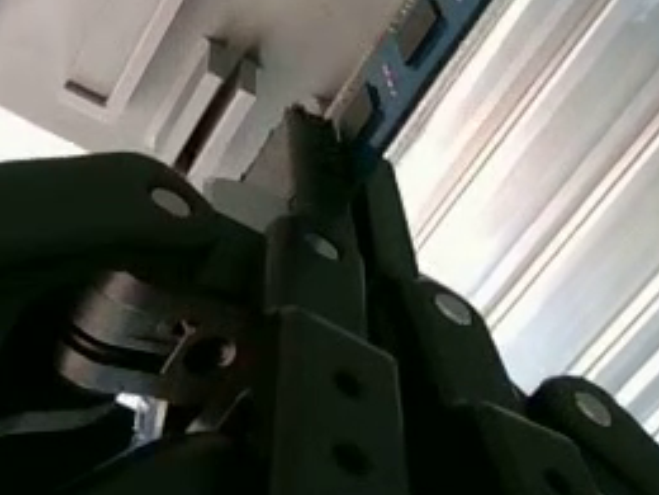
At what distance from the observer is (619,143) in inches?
12.26

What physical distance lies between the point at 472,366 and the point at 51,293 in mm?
50

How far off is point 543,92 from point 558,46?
14 millimetres

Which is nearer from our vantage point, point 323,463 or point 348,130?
point 323,463

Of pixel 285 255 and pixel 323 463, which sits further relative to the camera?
pixel 285 255

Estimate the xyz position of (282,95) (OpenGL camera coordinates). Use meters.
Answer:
(-0.014, 0.044, -0.291)

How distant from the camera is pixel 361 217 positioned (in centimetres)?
14.8

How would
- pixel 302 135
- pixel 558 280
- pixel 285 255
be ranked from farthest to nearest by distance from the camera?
pixel 558 280
pixel 302 135
pixel 285 255

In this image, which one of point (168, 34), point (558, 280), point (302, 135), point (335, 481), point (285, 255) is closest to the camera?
point (335, 481)

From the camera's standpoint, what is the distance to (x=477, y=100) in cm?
30.2

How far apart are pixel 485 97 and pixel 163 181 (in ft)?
0.639

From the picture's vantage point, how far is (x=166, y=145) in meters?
0.280

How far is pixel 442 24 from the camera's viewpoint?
147 millimetres

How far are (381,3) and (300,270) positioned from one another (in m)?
0.178

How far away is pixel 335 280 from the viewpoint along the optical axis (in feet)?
0.396

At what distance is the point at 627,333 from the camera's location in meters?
0.349

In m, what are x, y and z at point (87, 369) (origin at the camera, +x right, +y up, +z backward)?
(-0.027, -0.014, -0.112)

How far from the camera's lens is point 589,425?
0.399 ft

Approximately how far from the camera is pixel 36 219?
0.102 meters

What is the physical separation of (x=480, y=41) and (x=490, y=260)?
0.074 m

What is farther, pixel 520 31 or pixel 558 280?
pixel 558 280

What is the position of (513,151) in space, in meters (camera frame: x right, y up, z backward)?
(0.055, 0.029, -0.311)

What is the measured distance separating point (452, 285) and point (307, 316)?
0.234 m
